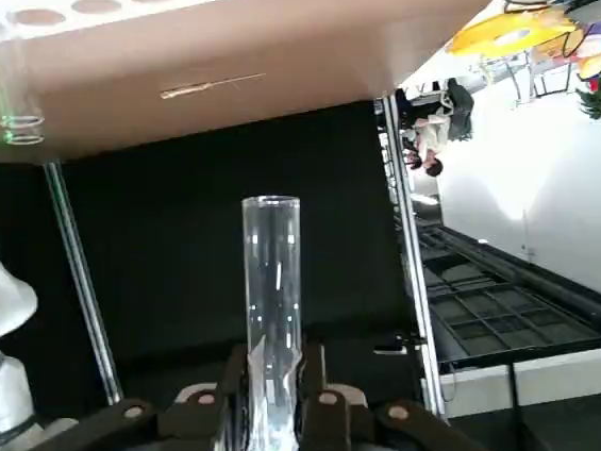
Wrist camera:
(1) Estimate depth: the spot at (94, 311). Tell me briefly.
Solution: 1.467 m from the camera.
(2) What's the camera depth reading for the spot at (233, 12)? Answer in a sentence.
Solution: Its depth is about 0.471 m.
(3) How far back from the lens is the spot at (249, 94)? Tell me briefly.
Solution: About 0.939 m from the camera.
